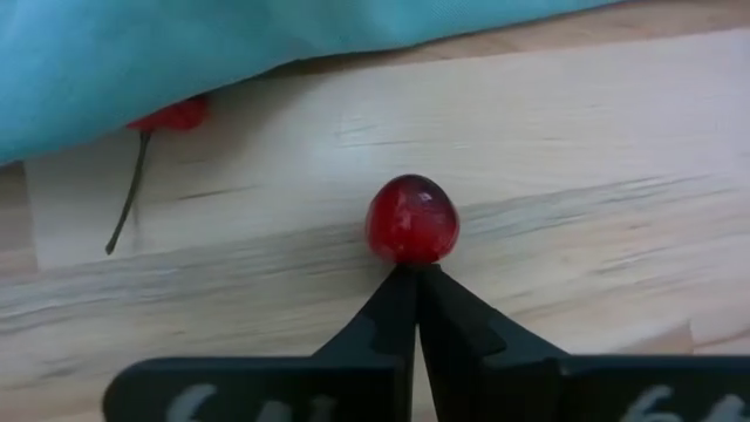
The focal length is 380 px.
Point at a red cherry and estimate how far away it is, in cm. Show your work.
Position in the image: (409, 219)
Opposite edges: (367, 219), (457, 219)
Apparent size = 457 − 367 = 90 px
Physical size ≈ 2.5 cm
Distance from the camera = focal length × physical size ÷ apparent size = 380 × 2.5 ÷ 90 = 10.6 cm
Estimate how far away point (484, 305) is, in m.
0.08
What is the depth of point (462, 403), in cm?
6.7
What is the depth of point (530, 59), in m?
0.12
